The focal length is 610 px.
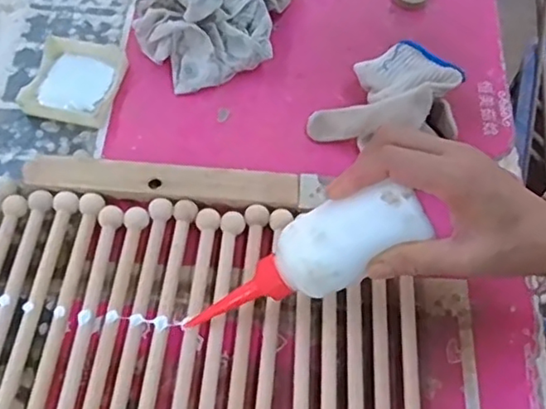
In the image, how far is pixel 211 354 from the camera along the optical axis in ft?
1.441

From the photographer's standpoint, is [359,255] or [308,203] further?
[308,203]

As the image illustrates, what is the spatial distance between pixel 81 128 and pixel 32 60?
8.8 centimetres

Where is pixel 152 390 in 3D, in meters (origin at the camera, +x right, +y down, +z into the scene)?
(-0.081, 0.126, 0.428)

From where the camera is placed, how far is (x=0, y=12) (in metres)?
0.583

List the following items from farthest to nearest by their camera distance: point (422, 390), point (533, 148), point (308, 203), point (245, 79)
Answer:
point (533, 148) → point (245, 79) → point (308, 203) → point (422, 390)

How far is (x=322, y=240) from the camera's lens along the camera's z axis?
1.262 ft

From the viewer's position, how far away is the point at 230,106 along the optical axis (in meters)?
0.540

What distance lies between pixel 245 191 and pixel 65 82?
19.5 centimetres

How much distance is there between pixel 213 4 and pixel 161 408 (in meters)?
0.332

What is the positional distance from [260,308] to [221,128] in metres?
0.166

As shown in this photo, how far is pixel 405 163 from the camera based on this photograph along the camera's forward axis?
366 millimetres

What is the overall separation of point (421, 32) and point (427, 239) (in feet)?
0.885

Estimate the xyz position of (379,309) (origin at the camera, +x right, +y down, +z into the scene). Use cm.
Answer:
(7.9, 7.6, 44.8)

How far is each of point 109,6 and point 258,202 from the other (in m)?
0.260

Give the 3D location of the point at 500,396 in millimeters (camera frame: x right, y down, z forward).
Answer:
(161, 134, 425)

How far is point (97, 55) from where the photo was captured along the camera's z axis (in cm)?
55.3

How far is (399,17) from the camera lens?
0.577 meters

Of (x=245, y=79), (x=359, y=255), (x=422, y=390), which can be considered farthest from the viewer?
(x=245, y=79)

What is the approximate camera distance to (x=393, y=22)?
0.575 meters

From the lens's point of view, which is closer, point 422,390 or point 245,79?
point 422,390

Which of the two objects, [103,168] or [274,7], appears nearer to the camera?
[103,168]

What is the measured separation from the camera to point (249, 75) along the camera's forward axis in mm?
551
